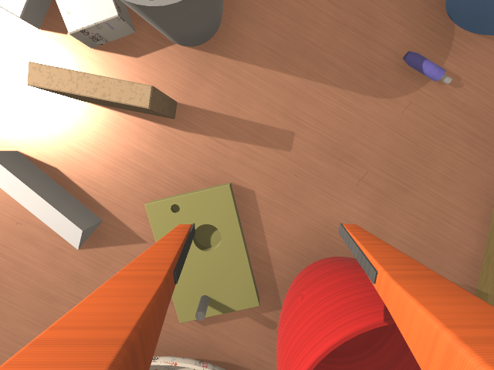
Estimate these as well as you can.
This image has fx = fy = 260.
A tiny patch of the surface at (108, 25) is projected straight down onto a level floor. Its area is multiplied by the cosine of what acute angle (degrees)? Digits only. 90
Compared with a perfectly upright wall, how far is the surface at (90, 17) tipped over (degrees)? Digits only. 90
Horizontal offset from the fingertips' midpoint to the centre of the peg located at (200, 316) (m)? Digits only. 0.117
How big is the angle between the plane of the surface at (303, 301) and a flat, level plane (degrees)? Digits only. 85
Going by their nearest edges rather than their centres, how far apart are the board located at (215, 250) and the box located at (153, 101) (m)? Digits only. 0.068
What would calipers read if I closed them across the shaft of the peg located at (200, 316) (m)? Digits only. 0.008
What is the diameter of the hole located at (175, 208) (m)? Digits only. 0.008
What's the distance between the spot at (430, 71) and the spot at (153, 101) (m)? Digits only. 0.229
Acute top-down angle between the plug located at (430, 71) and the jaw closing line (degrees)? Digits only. 29
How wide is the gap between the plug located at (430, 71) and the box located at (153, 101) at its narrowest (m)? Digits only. 0.202
